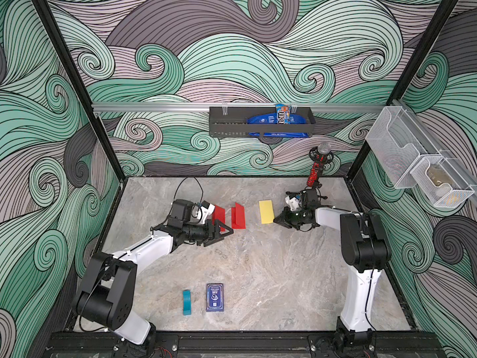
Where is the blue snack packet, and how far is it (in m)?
(283, 114), 0.917 m
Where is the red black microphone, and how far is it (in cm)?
(322, 154), 97.1 cm
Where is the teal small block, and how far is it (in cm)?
(186, 294), 85.0 cm
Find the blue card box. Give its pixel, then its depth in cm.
(214, 292), 84.7 cm
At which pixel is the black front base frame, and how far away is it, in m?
(89, 344), 0.767 m
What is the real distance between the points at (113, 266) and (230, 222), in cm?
61.9
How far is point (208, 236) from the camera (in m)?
0.756
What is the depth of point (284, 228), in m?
1.035
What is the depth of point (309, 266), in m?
0.927
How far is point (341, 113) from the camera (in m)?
1.014
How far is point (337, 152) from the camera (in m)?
1.175
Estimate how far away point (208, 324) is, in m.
0.797
